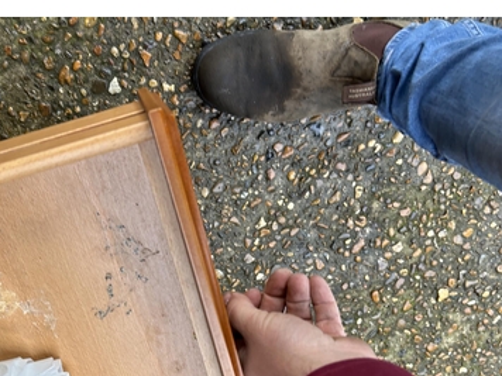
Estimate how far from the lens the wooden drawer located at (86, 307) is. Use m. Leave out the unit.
0.768

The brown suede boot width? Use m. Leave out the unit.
0.097

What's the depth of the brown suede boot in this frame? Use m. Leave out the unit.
0.879

